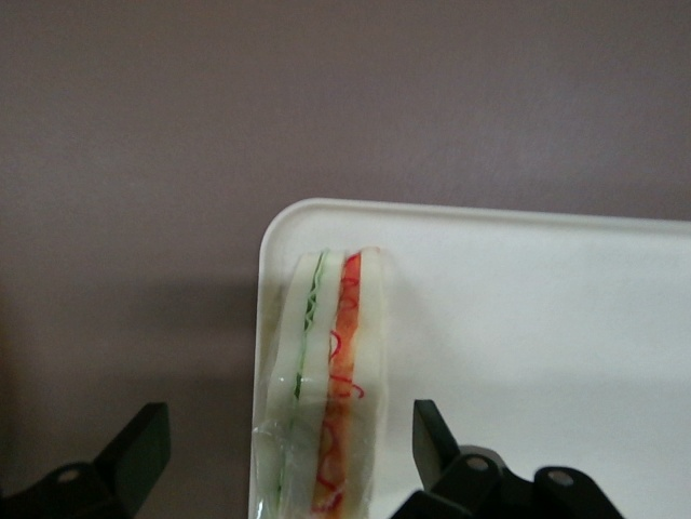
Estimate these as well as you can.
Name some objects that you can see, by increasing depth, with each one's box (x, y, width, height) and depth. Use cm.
- wrapped sandwich: [254, 248, 131, 271], 18.2 cm
- white tray: [255, 199, 436, 320], 24.6 cm

